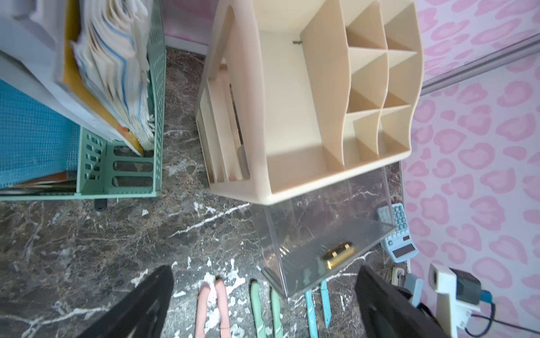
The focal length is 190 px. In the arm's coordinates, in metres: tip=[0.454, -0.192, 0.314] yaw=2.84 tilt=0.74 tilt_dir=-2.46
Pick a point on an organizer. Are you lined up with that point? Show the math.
Organizer: at (312, 82)
Spot straight below the gripper: (192, 216)
Gap right in the image: about 0.084 m
Gap up in the image: about 0.147 m
Image right, in the arm's axes = (cos(yaw), sin(yaw)) = (cos(2.84), sin(2.84)) = (-0.955, 0.297)
Image up, in the arm's axes = (-sin(yaw), cos(yaw)) = (-0.297, -0.955)
Move = gap right * image right + gap up * image up = 0.084 * (-0.955, 0.297) + 0.147 * (-0.297, -0.955) = (-0.124, -0.115) m
Goal = tip + move = (0.454, -0.192) + (-0.124, -0.115) = (0.330, -0.307) m
Distance to move = sqrt((-0.124)^2 + (-0.115)^2) = 0.169 m
Lined up (within 0.02 m)? 0.169 >= 0.02, so no
